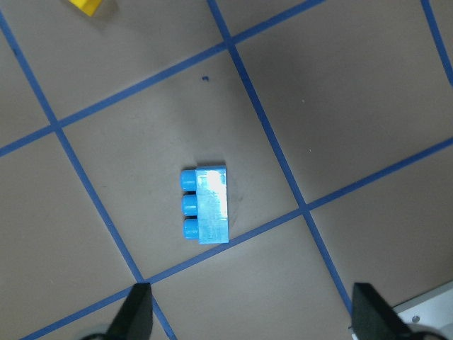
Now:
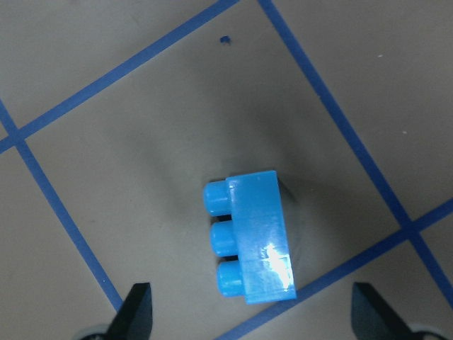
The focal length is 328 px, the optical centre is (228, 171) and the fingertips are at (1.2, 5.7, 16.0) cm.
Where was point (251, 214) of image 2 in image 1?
[208, 192]
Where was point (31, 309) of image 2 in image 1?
[59, 239]
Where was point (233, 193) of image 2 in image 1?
[198, 179]
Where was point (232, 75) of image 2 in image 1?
[207, 102]
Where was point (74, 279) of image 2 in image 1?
[90, 222]
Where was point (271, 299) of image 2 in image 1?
[214, 242]
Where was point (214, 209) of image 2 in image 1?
[186, 187]
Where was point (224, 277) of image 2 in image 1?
[187, 228]
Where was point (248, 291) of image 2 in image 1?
[200, 237]
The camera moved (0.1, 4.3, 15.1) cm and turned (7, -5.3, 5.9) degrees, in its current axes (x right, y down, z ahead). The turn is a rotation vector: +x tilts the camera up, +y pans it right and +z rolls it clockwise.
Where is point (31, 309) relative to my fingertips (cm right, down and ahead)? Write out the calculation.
In image 1: (59, 239)
Lens distortion: small
With the camera's turn undone = (59, 239) rotated by (-7, 5.3, -5.9) degrees = (100, 294)
Disparity in x = 100 - 31 = 69 px
Pixels from centre = 100 - 228 = -128 px
Depth = (focal length · move right - pixels from centre · move ahead) / disparity = (328 · 0.1 - (-128) · 15.1) / 69 = (32.8 - (-1932.8)) / 69 = 1965.6 / 69 = 28.5 cm
Right of the camera = (x - centre x) · depth / focal length = (31 - 228) · 28.5 / 328 = -17.1 cm
Down from the camera = (y - centre y) · depth / focal length = (309 - 171) · 28.5 / 328 = 12.0 cm
Offset = (right, down, depth) - fingertips = (-17.1, 12.0, 28.5) - (1.2, 5.7, 16.0) = (-18.3, 6.3, 12.5) cm
Would closing now pinch that exact spot? no
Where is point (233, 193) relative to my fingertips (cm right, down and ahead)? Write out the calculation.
In image 1: (198, 179)
Lens distortion: small
With the camera's turn undone = (198, 179) rotated by (-7, 5.3, -5.9) degrees = (231, 221)
Disparity in y = 221 - 193 = 28 px
Pixels from centre = 221 - 171 = 50 px
Depth = (focal length · move down - pixels from centre · move ahead) / disparity = (328 · 4.3 - 50 · 15.1) / 28 = (1410.4 - 755) / 28 = 655.4 / 28 = 23.4 cm
Right of the camera = (x - centre x) · depth / focal length = (233 - 228) · 23.4 / 328 = 0.4 cm
Down from the camera = (y - centre y) · depth / focal length = (193 - 171) · 23.4 / 328 = 1.6 cm
Offset = (right, down, depth) - fingertips = (0.4, 1.6, 23.4) - (1.2, 5.7, 16.0) = (-0.8, -4.1, 7.4) cm
Would closing now pinch that exact spot? no
